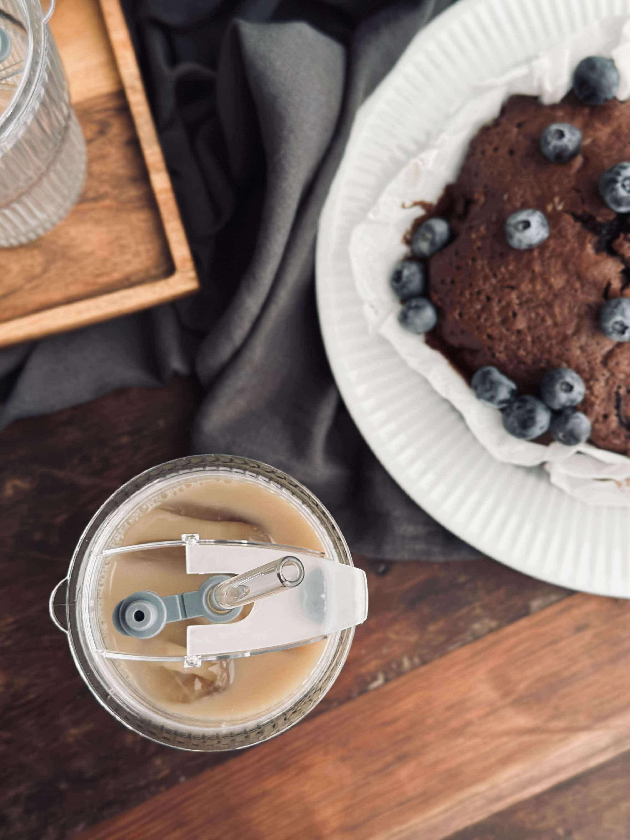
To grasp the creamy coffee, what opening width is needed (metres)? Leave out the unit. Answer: 0.073
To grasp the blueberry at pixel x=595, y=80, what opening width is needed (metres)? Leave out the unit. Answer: 0.016
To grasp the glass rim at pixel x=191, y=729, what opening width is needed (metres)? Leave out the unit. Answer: 0.086
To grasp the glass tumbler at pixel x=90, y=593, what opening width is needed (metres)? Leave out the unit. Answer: 0.087
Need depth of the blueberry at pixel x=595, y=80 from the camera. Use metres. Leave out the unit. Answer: 0.337
